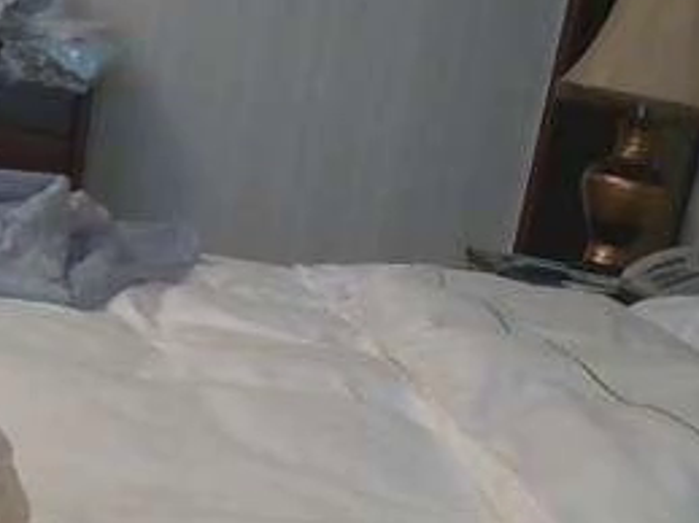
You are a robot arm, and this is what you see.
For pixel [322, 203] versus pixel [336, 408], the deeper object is pixel [322, 203].
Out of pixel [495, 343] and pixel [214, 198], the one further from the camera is pixel [214, 198].
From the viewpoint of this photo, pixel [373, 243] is 12.9 feet away.
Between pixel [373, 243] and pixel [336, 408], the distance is 9.8 feet.
